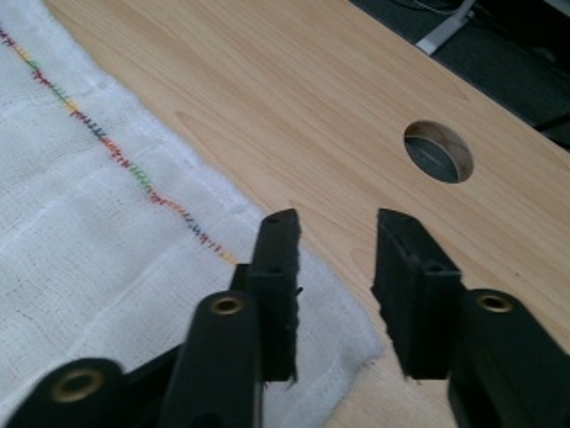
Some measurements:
Depth estimate for the spot at pixel [40, 107], please. (in inches) Tell me briefly. Maybe 7.4 in.
Check whether the distance from the camera to the spot at pixel [446, 337] is below 2.1 in. no
What distance is the spot at pixel [540, 238] from the camera at? (in inches) Tell me briefly. I'd say 8.8 in.
